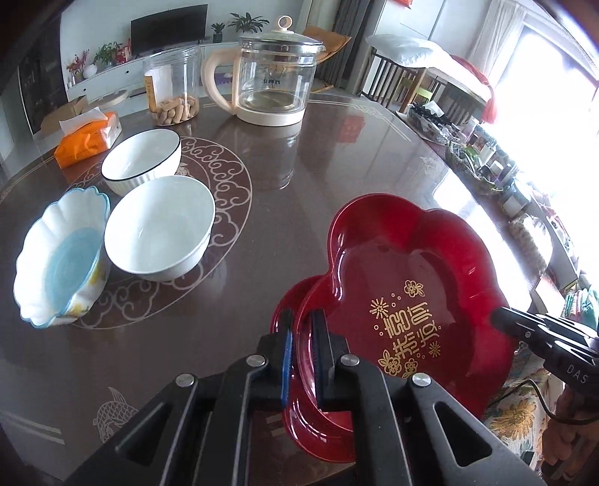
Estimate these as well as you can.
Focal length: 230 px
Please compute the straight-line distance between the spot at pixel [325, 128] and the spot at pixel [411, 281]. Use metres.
0.374 metres

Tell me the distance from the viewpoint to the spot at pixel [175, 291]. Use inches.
7.8 inches

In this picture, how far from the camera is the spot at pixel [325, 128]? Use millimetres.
411 millimetres

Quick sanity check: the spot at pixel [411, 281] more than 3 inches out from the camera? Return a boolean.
True

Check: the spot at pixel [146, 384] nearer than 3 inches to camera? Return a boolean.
False

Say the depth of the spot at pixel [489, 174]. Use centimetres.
55.6 centimetres

